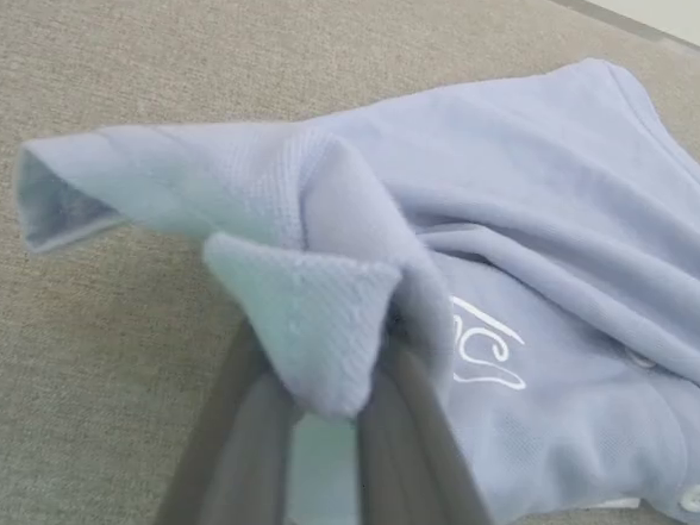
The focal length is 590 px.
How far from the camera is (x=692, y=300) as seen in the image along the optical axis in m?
0.251

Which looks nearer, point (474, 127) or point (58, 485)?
point (58, 485)

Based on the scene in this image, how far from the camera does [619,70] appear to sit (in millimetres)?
362

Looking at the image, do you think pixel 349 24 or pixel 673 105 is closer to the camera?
pixel 349 24

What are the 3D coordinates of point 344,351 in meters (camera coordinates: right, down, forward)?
(-0.001, 0.011, 0.073)

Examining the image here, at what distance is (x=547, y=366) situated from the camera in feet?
0.726

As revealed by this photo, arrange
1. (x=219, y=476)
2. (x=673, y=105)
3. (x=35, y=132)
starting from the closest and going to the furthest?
(x=219, y=476) → (x=35, y=132) → (x=673, y=105)

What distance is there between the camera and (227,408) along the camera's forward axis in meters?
0.071

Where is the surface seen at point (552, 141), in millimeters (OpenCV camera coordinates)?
(100, -61, 293)

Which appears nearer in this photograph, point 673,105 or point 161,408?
point 161,408

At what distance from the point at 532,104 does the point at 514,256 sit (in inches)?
4.79

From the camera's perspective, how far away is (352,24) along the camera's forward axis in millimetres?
307

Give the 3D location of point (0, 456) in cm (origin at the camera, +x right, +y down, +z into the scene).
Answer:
(-9.7, 5.4, 15.7)

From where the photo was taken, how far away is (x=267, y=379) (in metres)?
0.077

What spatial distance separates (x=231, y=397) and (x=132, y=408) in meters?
0.118

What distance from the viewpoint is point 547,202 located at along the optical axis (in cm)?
27.3

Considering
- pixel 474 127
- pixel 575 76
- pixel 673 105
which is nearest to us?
pixel 474 127

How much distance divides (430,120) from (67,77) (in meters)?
0.163

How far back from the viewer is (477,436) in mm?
185

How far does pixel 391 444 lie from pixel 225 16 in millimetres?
258

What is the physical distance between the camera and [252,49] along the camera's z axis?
10.56 inches

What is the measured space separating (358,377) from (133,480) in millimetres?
124

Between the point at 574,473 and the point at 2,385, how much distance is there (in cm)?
17.7
